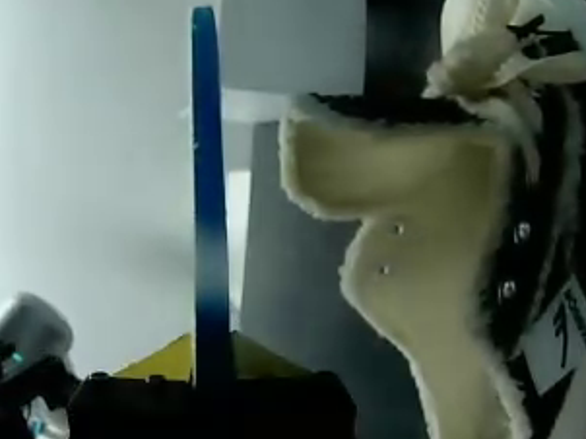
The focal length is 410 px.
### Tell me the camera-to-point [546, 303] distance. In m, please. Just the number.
0.121

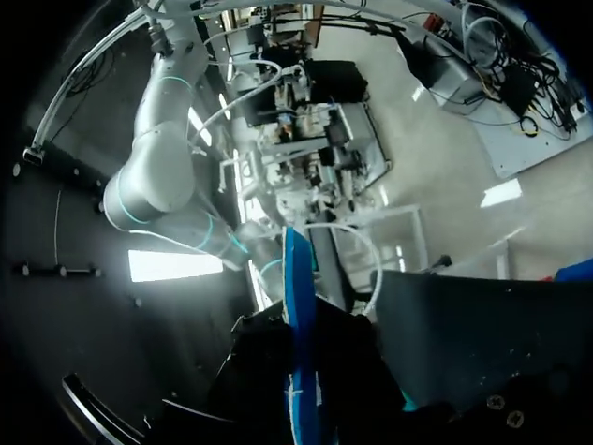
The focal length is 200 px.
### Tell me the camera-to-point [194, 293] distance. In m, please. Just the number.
3.268

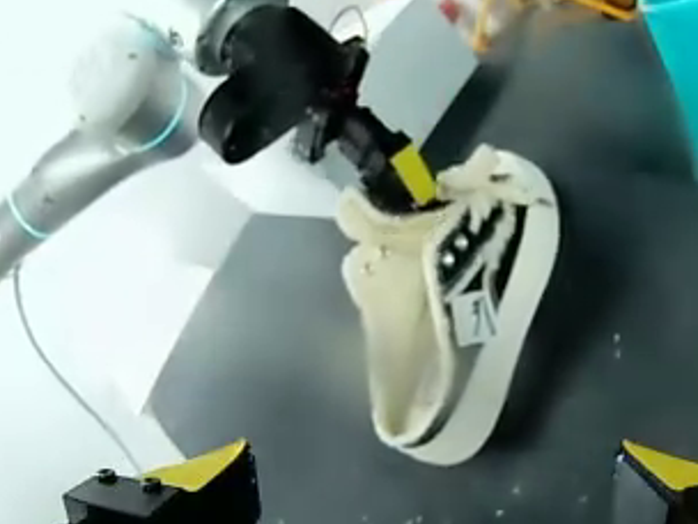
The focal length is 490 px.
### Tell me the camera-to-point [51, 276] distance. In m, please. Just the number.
1.420

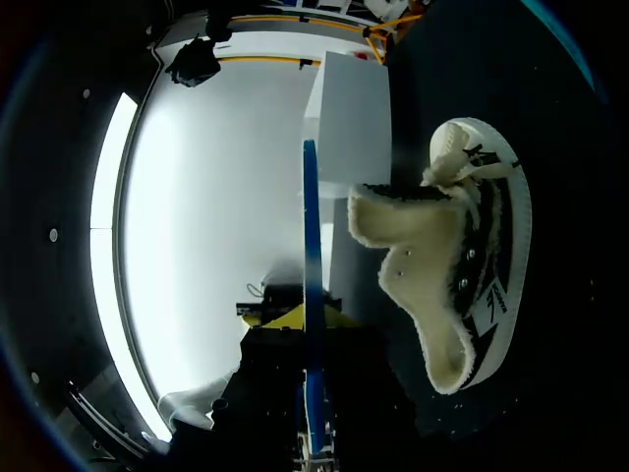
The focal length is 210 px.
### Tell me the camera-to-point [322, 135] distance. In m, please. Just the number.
0.322

